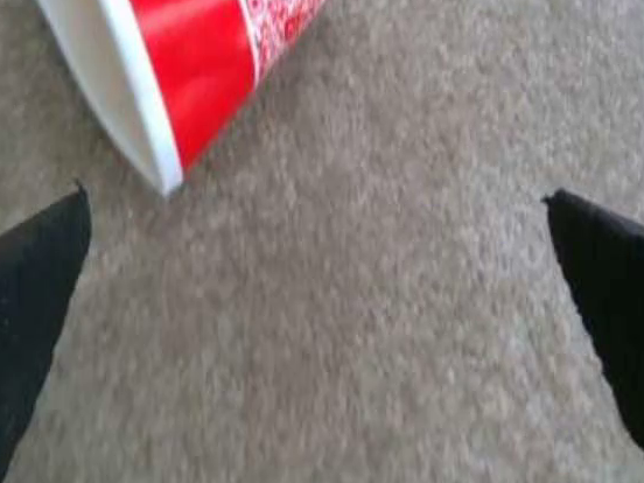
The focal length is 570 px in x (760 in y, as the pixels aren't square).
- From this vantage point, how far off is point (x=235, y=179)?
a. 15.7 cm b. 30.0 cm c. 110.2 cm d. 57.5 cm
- a. 15.7 cm
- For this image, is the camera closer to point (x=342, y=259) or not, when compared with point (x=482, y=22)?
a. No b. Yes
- b. Yes
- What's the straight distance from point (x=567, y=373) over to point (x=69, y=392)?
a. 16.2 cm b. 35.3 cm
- a. 16.2 cm
